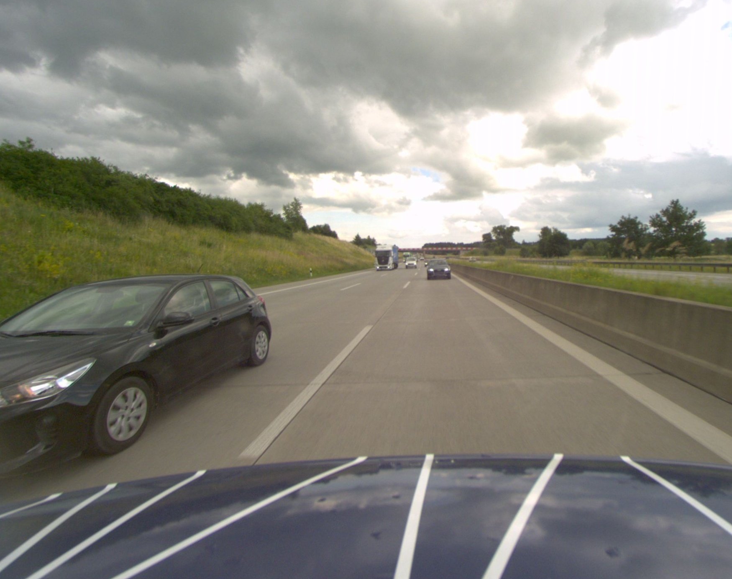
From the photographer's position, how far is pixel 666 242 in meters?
46.2

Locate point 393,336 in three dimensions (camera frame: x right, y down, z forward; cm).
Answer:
(69, 102, 841)

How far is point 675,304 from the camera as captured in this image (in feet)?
15.0

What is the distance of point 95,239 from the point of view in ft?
91.5

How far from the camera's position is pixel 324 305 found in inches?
602

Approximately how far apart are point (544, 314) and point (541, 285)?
1.14m

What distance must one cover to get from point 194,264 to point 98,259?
691cm

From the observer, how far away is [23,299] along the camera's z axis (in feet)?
58.1

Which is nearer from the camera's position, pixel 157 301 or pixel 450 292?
pixel 157 301

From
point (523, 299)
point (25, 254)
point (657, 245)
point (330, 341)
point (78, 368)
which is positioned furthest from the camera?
point (657, 245)

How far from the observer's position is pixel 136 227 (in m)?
34.9

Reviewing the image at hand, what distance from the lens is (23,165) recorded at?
3076cm

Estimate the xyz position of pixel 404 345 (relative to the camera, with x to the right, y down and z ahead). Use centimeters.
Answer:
(83, 108, 751)

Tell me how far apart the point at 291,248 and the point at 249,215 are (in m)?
7.84

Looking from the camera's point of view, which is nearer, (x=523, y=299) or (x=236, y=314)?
(x=236, y=314)

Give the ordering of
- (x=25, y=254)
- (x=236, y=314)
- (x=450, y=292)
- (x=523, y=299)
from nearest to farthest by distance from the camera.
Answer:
(x=236, y=314) < (x=523, y=299) < (x=450, y=292) < (x=25, y=254)

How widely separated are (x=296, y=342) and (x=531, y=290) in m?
7.01

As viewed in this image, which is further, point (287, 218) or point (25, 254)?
point (287, 218)

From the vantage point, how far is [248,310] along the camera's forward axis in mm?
6070

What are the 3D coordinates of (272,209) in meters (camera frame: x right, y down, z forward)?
(-16.12, -14.69, 72.90)

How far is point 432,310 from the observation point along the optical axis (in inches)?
482

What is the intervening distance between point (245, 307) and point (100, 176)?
3652 cm

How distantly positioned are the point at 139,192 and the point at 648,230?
69202 millimetres
